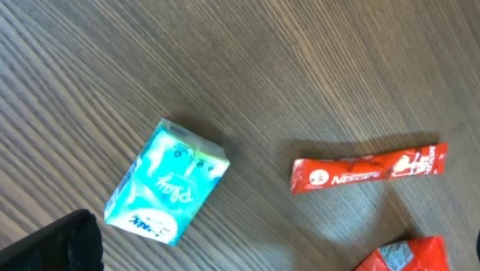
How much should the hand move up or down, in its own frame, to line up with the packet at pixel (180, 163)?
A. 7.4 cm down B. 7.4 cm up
A. 7.4 cm down
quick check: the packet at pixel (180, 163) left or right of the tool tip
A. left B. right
A. left
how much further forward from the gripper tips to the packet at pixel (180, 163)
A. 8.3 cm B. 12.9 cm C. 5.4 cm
B. 12.9 cm
